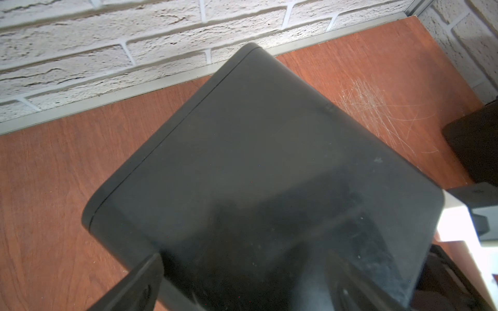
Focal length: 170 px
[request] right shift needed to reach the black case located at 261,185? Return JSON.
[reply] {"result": true}
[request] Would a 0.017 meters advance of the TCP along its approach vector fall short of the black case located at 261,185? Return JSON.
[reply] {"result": true}
